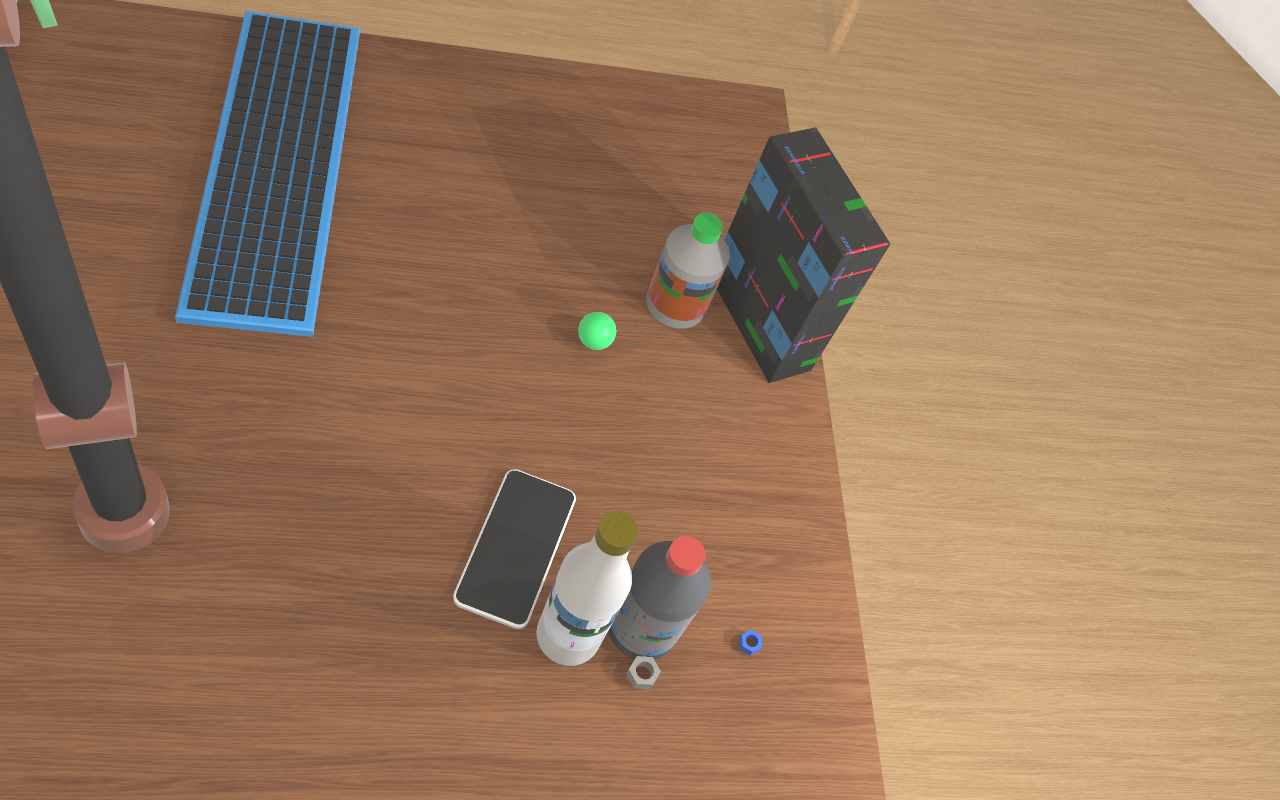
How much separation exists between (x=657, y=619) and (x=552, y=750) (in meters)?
0.152

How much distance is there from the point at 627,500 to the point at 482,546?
15.4 cm

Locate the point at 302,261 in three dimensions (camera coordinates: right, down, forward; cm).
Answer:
(-34.5, -14.1, 121.2)

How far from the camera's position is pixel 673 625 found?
1.012 metres

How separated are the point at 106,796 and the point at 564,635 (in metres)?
0.382

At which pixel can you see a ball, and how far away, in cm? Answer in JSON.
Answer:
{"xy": [597, 330], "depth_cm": 122.2}

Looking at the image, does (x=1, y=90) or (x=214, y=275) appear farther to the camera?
(x=214, y=275)

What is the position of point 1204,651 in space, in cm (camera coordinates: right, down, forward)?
(109.2, 48.6, 229.3)

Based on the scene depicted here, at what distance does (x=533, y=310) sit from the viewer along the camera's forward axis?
1263 mm

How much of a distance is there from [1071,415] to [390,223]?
1735 millimetres

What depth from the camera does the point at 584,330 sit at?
4.025ft

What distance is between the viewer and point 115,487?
96.6cm

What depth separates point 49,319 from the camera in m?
0.755

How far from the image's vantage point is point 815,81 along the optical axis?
9.493 ft

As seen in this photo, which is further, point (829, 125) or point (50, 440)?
point (829, 125)

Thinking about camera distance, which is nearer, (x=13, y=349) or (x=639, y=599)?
(x=639, y=599)

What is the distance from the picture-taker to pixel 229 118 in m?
1.286

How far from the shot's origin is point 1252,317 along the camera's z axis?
2.797 meters
